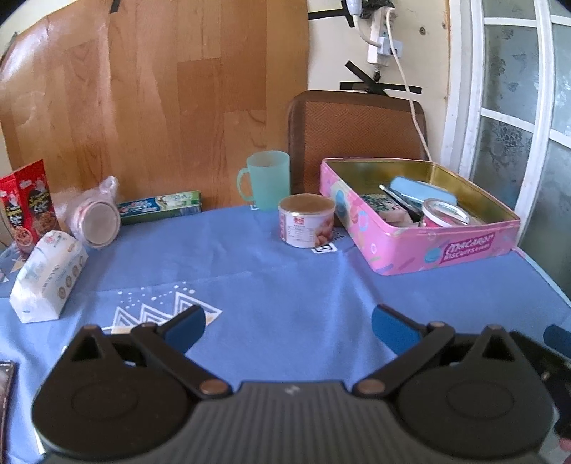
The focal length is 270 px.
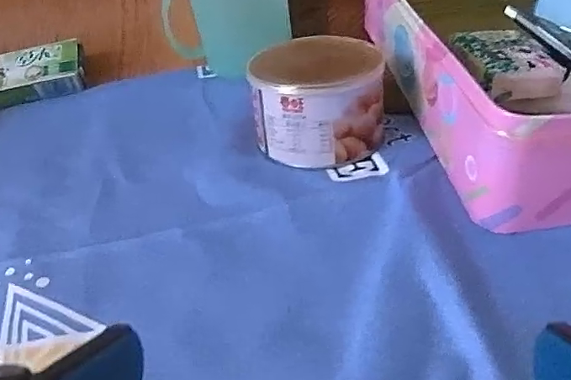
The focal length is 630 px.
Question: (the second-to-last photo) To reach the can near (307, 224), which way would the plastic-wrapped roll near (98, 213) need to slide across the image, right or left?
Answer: right

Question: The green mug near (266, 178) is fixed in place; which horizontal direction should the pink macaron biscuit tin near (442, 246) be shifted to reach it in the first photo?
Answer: left

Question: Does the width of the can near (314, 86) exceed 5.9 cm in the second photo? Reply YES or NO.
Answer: YES

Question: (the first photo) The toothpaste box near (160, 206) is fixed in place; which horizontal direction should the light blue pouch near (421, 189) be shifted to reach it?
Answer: left

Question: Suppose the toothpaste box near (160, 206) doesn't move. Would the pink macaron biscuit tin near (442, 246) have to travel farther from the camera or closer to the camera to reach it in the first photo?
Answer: farther

